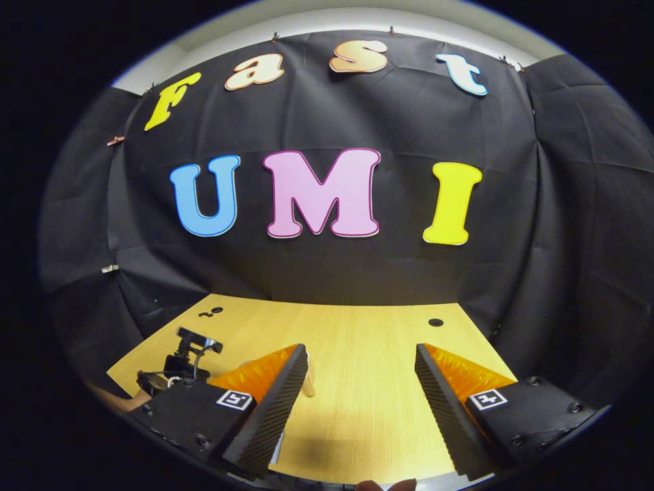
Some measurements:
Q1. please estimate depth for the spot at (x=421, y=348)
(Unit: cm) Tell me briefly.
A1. Seen from the camera, the spot at (x=421, y=348) lies at a depth of 12.4 centimeters.

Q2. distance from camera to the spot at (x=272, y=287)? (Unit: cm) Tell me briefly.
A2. From where the picture was taken, the spot at (x=272, y=287) is about 79.1 centimeters away.

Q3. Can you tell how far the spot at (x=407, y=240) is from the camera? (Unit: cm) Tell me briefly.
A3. From the viewpoint of this photo, the spot at (x=407, y=240) is 63.9 centimeters away.

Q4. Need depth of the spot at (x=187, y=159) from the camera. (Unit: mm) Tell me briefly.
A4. From where the picture was taken, the spot at (x=187, y=159) is about 630 millimeters away.

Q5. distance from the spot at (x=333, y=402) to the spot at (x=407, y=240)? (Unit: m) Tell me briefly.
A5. The spot at (x=333, y=402) and the spot at (x=407, y=240) sit about 0.542 meters from each other.

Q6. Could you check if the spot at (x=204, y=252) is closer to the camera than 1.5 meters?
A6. yes

